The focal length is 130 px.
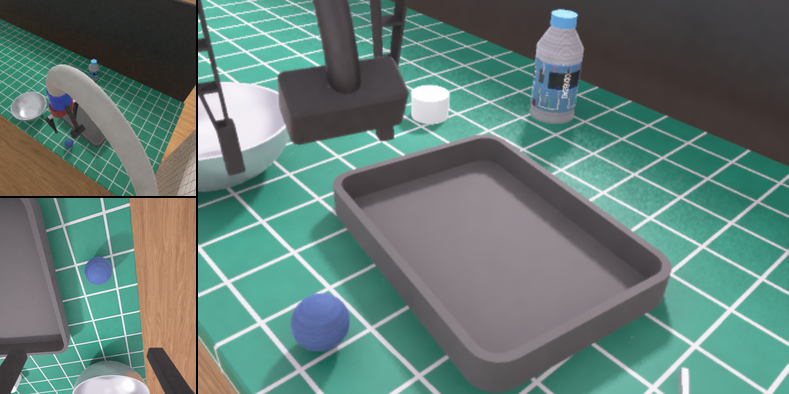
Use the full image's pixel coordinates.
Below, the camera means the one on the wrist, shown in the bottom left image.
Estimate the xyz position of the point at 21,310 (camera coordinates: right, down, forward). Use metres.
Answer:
(-0.144, 0.028, 0.230)

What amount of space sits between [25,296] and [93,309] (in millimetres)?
126

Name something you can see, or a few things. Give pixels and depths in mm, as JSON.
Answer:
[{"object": "bowl", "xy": [110, 381], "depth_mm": 348}, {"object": "tray", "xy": [7, 279], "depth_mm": 200}, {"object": "ball", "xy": [98, 270], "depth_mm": 167}]

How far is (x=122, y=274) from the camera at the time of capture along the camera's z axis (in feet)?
0.698

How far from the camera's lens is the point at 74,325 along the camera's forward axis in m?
0.258

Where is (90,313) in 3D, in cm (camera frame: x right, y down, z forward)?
(-1.5, 3.3, 24.5)

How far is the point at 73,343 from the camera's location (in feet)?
0.922

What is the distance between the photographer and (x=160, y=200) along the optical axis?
3.001ft

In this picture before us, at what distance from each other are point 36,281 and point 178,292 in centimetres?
136.4

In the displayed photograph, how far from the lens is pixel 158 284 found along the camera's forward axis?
1.217 m

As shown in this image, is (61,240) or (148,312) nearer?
(61,240)

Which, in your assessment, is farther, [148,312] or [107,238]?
[148,312]

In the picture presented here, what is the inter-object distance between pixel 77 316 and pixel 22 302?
10.3 centimetres

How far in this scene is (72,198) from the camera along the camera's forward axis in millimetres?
160

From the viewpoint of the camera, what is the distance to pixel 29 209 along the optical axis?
0.137 meters

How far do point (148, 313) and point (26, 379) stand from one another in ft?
4.118

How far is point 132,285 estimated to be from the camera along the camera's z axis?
224 mm
